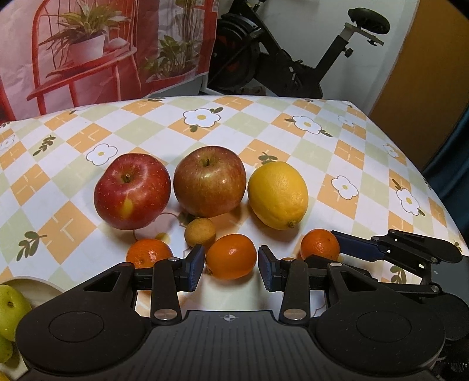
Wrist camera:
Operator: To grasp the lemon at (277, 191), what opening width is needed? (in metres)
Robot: 0.054 m
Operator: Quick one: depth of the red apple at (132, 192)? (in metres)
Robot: 0.151 m
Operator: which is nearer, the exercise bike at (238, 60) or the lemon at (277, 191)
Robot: the lemon
